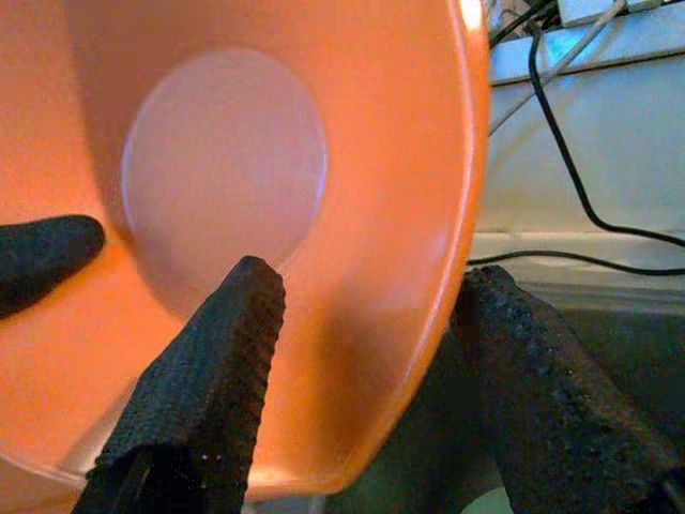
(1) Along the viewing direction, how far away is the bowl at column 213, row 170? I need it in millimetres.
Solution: It's about 164 millimetres away.
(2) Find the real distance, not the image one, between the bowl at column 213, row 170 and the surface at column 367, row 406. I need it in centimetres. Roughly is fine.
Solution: roughly 11 centimetres
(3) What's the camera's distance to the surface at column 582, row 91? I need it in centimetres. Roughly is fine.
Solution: Looks like 42 centimetres.
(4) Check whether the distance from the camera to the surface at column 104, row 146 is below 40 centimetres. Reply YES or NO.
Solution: YES.
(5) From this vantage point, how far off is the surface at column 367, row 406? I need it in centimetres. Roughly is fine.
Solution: That's 10 centimetres.
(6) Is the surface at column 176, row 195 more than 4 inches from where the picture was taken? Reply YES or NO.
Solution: YES.
